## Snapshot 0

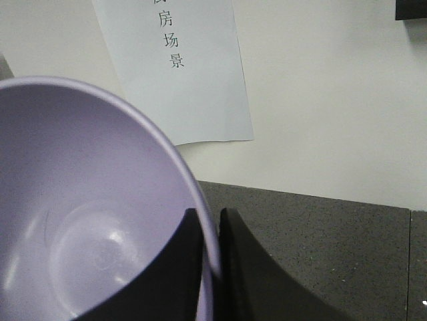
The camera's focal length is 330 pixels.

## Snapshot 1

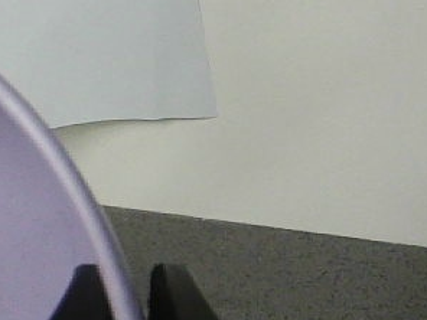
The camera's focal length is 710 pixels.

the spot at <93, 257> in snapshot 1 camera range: 12.9 cm
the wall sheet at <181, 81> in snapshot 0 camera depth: 56.3 cm
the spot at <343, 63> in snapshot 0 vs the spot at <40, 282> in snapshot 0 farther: the spot at <343, 63> in snapshot 0
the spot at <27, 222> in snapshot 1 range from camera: 13.8 cm
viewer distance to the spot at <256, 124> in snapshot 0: 57.1 cm
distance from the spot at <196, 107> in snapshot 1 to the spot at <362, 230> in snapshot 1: 17.0 cm
